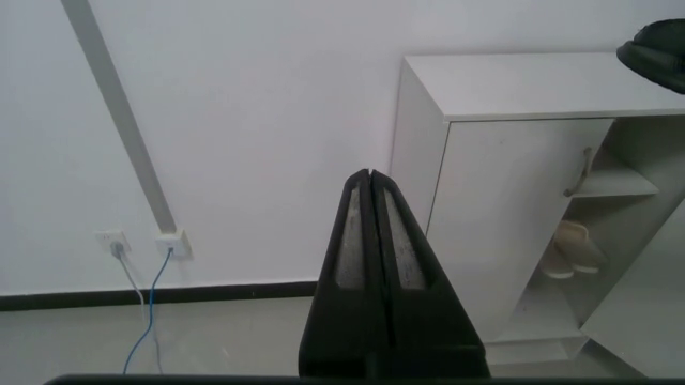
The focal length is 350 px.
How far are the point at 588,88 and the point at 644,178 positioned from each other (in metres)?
0.30

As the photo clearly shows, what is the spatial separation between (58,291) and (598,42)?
4.940 ft

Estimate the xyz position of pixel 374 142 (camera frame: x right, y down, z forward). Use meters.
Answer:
(0.073, -0.122, 0.787)

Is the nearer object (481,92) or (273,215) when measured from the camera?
(481,92)

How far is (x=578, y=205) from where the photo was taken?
87.7 cm

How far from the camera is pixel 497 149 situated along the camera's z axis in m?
0.49

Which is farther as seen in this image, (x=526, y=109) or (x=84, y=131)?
(x=84, y=131)

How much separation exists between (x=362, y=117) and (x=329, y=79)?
0.11m

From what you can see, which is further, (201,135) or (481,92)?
(201,135)

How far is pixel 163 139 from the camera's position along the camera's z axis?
2.433ft

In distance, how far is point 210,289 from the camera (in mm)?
1045

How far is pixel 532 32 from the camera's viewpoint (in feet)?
2.19

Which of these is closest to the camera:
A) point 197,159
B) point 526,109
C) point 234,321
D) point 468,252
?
point 526,109

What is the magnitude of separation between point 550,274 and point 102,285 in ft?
3.89

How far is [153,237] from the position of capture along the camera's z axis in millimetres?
911

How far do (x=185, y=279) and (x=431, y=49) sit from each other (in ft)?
2.92

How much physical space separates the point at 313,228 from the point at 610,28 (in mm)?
771

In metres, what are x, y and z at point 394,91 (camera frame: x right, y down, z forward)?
(0.108, -0.215, 0.715)

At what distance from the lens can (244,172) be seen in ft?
2.65

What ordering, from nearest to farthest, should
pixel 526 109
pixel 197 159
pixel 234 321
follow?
pixel 526 109, pixel 197 159, pixel 234 321

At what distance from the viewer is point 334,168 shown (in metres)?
0.82

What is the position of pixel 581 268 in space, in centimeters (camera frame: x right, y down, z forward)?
(52.7, 15.8, 76.5)

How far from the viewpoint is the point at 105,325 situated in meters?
1.03
